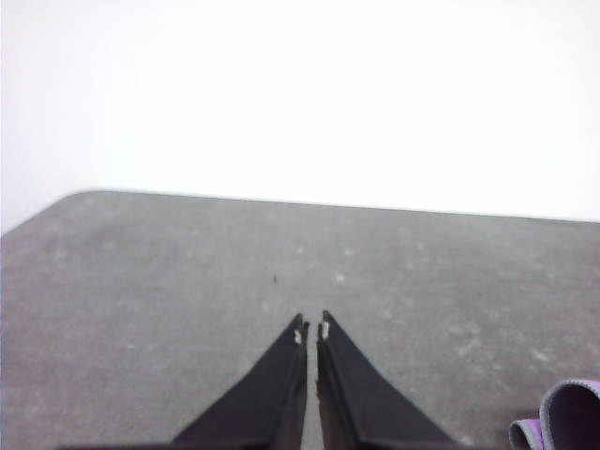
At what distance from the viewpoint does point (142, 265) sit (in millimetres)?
492

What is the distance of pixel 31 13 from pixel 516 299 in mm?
779

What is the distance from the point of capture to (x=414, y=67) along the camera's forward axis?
67.6 cm

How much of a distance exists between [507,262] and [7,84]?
31.38 inches

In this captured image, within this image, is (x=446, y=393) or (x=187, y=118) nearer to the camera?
(x=446, y=393)

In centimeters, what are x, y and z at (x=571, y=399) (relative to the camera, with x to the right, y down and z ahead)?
(17.3, 11.7, 28.5)

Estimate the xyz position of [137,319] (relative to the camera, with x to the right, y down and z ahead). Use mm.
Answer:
(-162, 88, 396)

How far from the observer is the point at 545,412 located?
28.7cm

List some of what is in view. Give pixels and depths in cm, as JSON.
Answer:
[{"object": "cloth", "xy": [562, 422], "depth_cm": 28.3}]

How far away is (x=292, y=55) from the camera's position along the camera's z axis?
2.183 ft

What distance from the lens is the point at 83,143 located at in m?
0.70

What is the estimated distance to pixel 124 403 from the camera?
0.30m

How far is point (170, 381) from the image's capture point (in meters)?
0.33

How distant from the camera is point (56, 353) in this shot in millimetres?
344

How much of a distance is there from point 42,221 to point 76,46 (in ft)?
0.91

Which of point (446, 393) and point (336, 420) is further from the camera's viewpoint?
point (446, 393)

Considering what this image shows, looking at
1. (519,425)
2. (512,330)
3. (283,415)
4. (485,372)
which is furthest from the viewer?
(512,330)

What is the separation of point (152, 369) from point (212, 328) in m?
0.07
